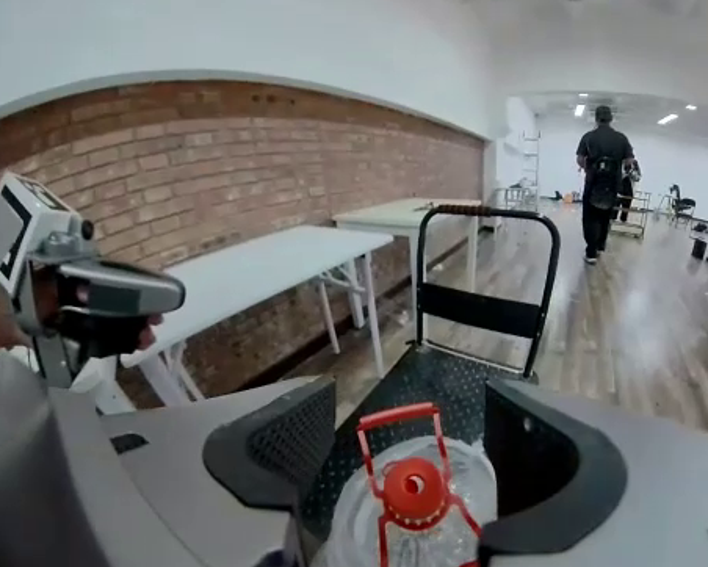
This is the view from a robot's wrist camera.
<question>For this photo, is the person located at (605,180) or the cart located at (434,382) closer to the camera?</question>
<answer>I'd say the cart.</answer>
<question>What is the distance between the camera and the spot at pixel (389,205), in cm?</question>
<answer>Roughly 149 cm.</answer>
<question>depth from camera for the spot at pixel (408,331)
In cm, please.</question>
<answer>The spot at pixel (408,331) sits about 149 cm away.</answer>
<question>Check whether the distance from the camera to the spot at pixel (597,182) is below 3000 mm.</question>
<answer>yes</answer>
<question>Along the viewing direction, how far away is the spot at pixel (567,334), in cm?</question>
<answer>About 108 cm from the camera.</answer>
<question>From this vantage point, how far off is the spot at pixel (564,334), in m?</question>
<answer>It's about 1.09 m away.</answer>
